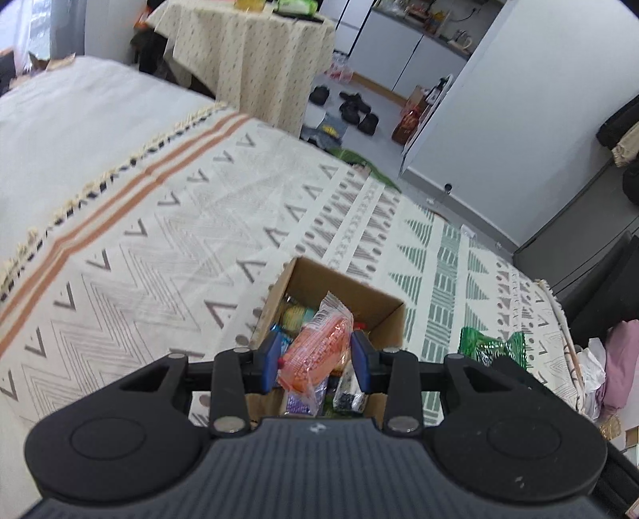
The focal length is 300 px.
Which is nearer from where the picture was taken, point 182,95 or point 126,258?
point 126,258

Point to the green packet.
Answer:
(491, 347)

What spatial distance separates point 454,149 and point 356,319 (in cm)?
138.0

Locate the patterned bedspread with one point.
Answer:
[160, 239]

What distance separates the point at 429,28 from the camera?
188.5 cm

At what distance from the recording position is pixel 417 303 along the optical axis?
0.498 metres

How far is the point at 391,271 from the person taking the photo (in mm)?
521

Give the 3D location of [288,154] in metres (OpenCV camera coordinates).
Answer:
(-0.061, -0.245, 0.618)

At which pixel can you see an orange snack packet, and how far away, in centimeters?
[320, 351], 14.0 centimeters

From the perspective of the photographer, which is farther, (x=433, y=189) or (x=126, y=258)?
(x=433, y=189)

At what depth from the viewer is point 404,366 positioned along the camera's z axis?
8.9cm

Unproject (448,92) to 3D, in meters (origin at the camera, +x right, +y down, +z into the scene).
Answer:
(0.699, -0.923, 1.266)

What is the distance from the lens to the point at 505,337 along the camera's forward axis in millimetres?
523

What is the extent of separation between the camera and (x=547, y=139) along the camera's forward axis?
3.488 ft

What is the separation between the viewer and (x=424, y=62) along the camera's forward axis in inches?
75.19

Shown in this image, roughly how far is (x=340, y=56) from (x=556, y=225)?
205.7cm

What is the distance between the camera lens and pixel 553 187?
1203mm

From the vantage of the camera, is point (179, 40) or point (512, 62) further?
point (512, 62)

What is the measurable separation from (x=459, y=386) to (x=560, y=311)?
85.2cm

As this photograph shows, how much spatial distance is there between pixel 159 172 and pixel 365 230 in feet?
1.330

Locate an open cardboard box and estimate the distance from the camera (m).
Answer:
[380, 309], 0.372 m
